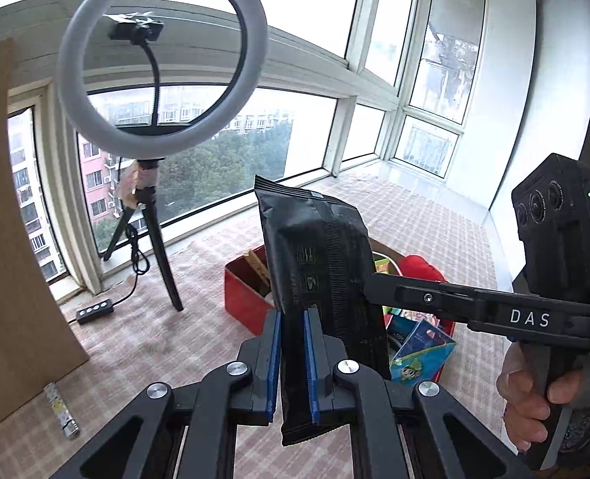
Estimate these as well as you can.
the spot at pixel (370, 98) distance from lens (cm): 97.0
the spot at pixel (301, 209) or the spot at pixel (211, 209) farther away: spot at pixel (211, 209)
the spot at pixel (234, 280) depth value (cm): 32.3
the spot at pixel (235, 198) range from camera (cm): 65.7
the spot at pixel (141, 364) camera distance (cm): 26.7
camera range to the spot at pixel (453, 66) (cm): 108.2
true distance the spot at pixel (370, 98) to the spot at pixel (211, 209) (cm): 83.5
